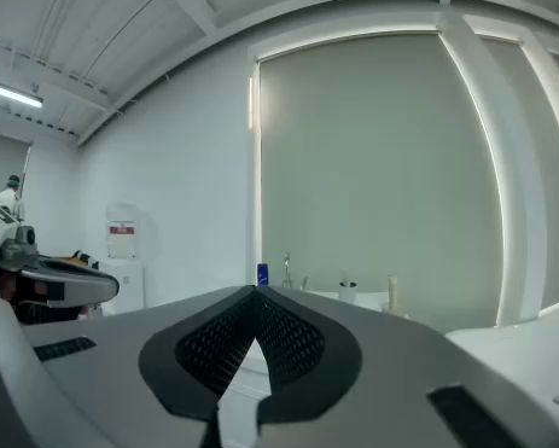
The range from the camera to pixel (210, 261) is 108.5 centimetres.
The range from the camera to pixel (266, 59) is 111.1 centimetres.
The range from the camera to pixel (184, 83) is 123.3 centimetres.
